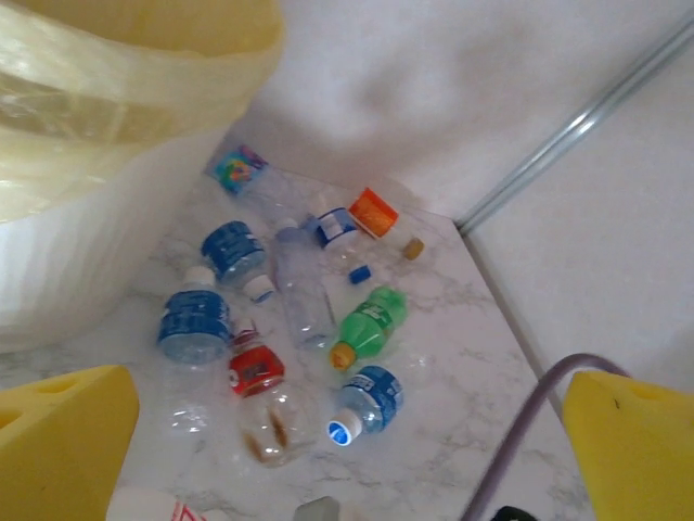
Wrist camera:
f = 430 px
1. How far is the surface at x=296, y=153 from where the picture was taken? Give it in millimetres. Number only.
698
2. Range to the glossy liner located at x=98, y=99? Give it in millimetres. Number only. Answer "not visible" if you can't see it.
174
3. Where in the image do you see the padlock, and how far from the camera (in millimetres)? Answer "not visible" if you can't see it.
not visible
